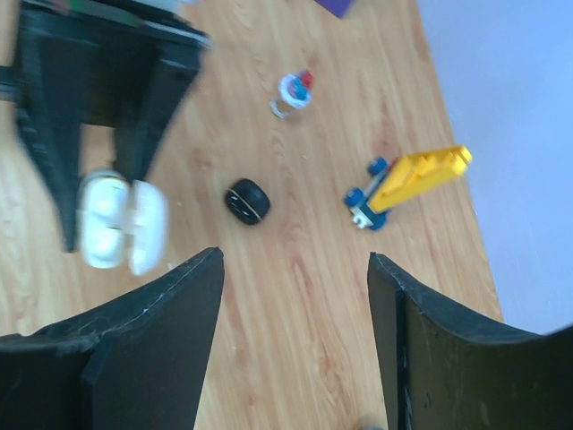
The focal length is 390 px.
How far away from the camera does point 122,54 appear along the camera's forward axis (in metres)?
0.19

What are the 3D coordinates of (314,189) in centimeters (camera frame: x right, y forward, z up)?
(3.8, 51.1, 3.4)

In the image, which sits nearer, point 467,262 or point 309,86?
point 309,86

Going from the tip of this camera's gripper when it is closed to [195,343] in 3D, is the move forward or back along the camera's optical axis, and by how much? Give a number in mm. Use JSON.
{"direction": "back", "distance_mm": 35}

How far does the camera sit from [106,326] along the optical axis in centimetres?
7.7

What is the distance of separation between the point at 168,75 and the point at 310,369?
0.39m

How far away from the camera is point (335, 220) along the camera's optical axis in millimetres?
516

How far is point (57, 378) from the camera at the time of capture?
53 millimetres

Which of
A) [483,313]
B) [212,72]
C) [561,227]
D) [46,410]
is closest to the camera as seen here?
[46,410]

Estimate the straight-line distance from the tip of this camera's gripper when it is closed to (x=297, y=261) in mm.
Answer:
339

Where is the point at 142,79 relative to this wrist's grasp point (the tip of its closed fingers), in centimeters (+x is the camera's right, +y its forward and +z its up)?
(-7.6, 5.0, 8.6)

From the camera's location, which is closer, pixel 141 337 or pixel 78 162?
pixel 141 337

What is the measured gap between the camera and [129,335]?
7.3 cm

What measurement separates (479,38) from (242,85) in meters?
0.37

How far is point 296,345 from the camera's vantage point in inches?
18.42

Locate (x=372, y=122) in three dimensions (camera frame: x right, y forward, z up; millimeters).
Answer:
(129, 569, 139)

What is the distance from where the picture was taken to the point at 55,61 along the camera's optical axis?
0.16 metres

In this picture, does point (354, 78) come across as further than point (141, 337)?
Yes

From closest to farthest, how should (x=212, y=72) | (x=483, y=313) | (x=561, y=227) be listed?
(x=212, y=72)
(x=561, y=227)
(x=483, y=313)

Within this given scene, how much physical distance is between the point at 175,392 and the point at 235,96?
0.43m

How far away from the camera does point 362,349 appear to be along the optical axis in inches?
19.82

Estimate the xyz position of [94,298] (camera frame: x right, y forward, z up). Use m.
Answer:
(-0.190, 0.391, -0.083)

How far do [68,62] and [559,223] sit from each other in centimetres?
59.1

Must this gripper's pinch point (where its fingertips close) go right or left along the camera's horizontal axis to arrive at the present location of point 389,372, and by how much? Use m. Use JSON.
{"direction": "right", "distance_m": 0.026}

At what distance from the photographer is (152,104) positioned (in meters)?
0.20

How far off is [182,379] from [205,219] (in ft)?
1.16

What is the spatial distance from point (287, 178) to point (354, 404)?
302mm
